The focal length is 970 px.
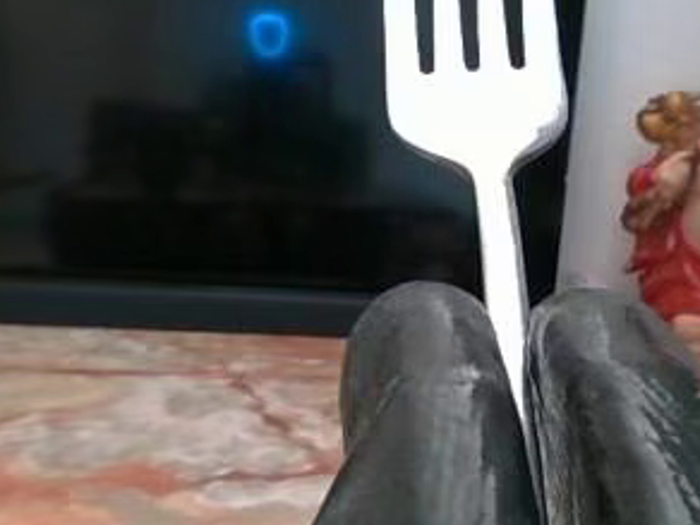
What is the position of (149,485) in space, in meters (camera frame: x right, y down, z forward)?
(-0.117, 0.130, 0.551)

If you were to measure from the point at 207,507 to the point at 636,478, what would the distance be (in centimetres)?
48.8

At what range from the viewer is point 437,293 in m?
0.10

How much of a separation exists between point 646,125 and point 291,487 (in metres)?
1.05

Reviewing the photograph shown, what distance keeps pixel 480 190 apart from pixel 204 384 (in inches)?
25.61

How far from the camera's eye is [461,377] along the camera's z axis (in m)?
0.08

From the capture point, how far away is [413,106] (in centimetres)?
12.7

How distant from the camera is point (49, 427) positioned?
63.8 cm

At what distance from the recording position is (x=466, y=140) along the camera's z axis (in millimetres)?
123

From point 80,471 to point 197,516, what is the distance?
0.314ft

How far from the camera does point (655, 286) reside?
1.42 metres

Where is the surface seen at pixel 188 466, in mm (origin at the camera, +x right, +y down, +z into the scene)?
(-100, 125, 580)

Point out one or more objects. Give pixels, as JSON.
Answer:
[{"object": "large dark television screen", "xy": [140, 94]}]

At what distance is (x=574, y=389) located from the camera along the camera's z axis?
0.07 meters

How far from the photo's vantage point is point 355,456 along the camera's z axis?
2.87 inches
